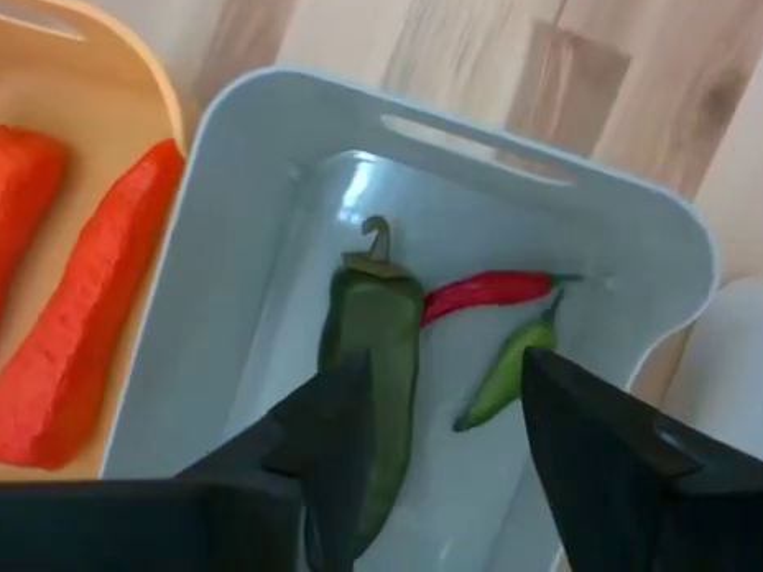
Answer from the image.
[request] Robot, how far forward along the gripper's pointing direction is the red chili from your fingertips? Answer in cm. Round it.
[reply] about 10 cm
[request] Can you see if the red chili is left of the fingertips? Answer yes or no.
[reply] no
[request] Give the horizontal offset in the image from the fingertips to the large green pepper at column 372, row 322. Answer in cm. Round it.
[reply] left 2 cm
[request] How far ahead of the fingertips is the large green pepper at column 372, row 322, measured along the gripper's pointing direction? Answer in cm. Round it.
[reply] about 8 cm
